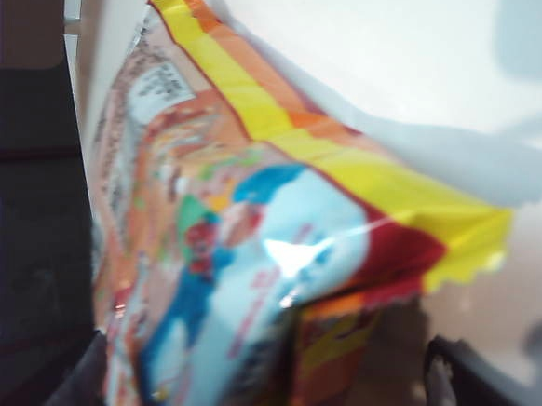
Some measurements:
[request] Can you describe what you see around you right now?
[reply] I see a shiny, colourful packet in orange, red, yellow and blue, close up and rather blurry, against a pale surface. The left side of my view is dark, and the dark tips of my gripper show at the bottom corners.
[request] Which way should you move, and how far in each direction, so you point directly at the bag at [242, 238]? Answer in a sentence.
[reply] Lining the jaws up with the bag at [242, 238] requires a translation of 0.00 metres to the left and 0.04 metres up.
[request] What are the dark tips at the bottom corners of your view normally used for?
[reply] Gripping and holding objects
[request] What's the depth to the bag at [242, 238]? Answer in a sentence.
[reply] Measured from the camera, the bag at [242, 238] is 0.07 metres away.
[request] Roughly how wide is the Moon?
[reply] About 3,475 kilometres
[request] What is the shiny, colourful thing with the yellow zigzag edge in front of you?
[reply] A plastic packet, like a snack bag
